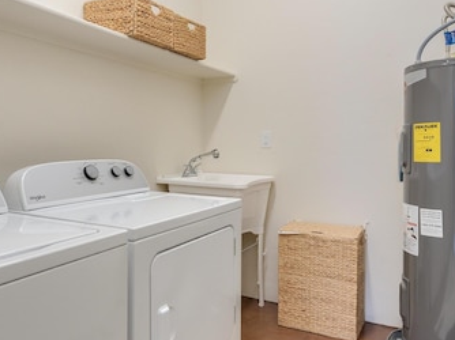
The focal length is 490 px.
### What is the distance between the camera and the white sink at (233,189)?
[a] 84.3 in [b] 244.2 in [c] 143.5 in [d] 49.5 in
a

